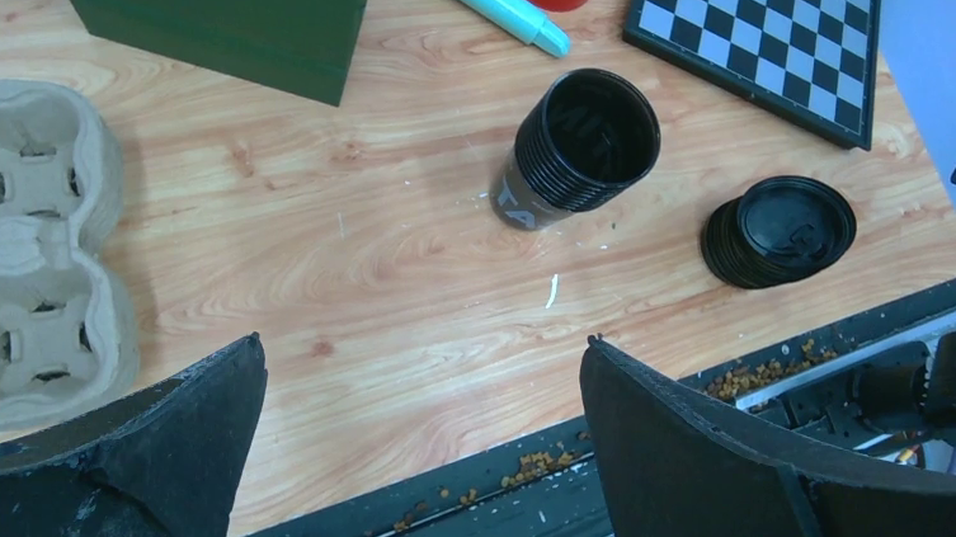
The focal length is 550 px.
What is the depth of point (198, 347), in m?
0.412
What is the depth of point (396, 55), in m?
0.509
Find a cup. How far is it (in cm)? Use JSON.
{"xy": [587, 140], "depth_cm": 42.9}
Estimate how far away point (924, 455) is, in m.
0.555
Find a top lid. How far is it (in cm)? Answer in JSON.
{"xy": [796, 217], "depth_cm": 48.2}
